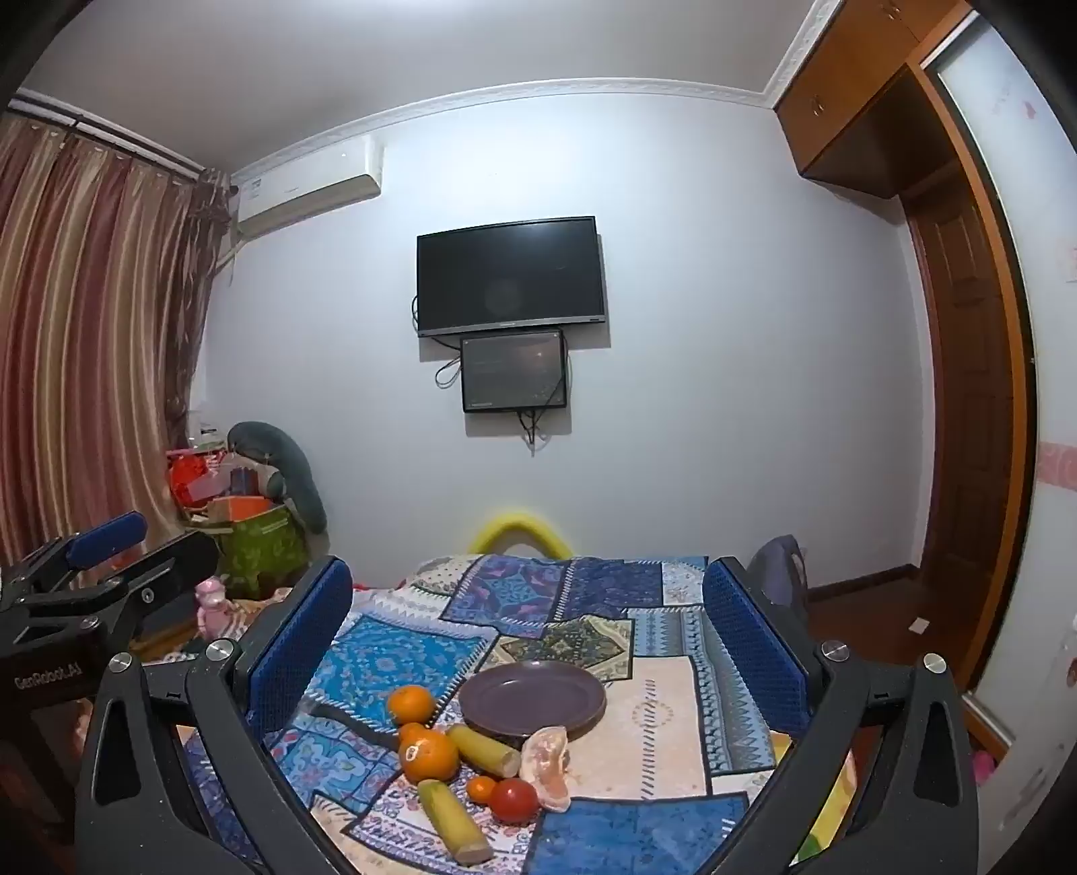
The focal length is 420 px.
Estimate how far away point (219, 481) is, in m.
1.40
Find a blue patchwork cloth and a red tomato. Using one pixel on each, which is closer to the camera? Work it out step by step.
Blue patchwork cloth: pixel (510, 593), depth: about 80.9 cm
Red tomato: pixel (513, 800), depth: about 28.7 cm
Compare the depths: 28.7 < 80.9
Closer: red tomato
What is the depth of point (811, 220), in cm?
137.1
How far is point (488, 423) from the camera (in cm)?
162.7
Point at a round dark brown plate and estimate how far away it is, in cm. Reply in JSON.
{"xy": [513, 700], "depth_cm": 49.1}
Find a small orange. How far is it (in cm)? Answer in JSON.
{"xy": [412, 703], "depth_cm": 44.2}
